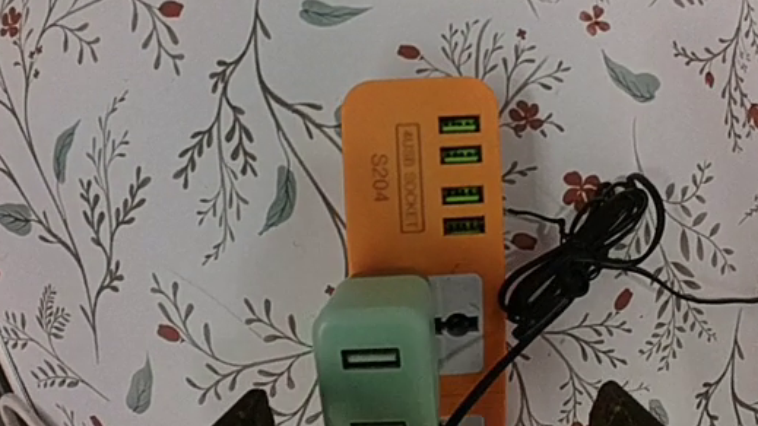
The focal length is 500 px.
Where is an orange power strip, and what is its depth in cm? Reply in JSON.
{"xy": [421, 145], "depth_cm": 15.2}
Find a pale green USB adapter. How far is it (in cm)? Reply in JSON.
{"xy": [373, 331], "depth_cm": 10.1}
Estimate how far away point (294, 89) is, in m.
0.182
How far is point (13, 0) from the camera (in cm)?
17.8
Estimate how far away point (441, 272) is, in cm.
15.1
